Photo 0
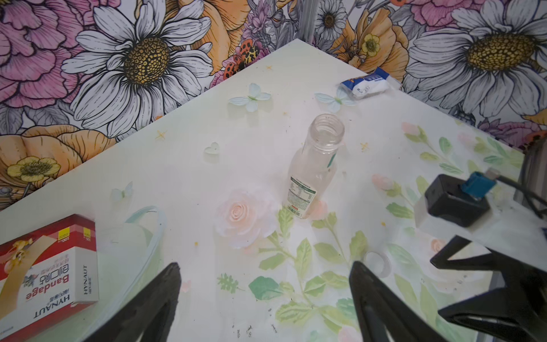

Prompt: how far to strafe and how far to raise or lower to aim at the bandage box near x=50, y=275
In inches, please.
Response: left 12.2 and down 6.6

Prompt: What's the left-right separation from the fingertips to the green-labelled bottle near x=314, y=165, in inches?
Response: right 2.3

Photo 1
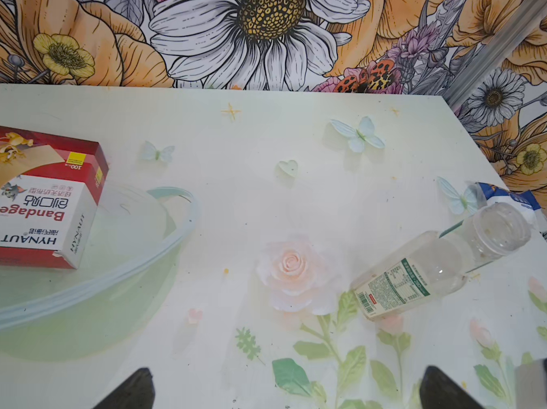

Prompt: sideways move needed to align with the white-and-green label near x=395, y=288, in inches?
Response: right 4.6

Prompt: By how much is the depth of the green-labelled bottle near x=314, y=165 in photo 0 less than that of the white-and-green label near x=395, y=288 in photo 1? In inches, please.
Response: 2.2

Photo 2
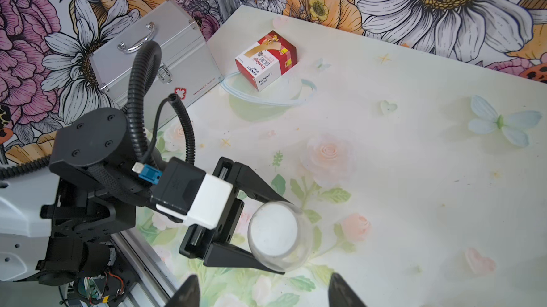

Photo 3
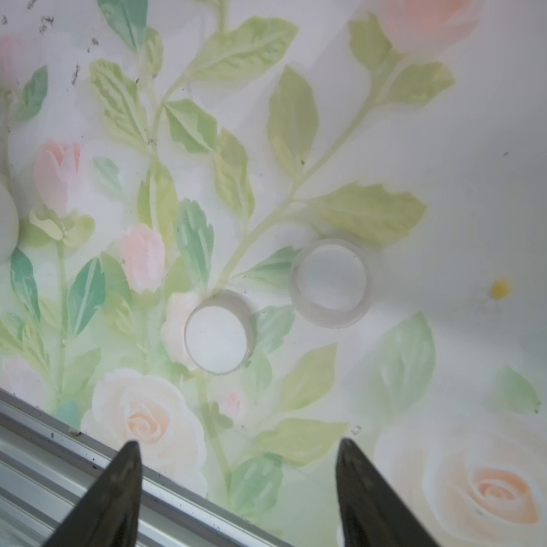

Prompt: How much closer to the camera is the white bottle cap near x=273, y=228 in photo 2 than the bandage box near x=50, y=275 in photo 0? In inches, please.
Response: 4.5

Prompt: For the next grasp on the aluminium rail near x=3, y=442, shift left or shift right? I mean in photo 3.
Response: left

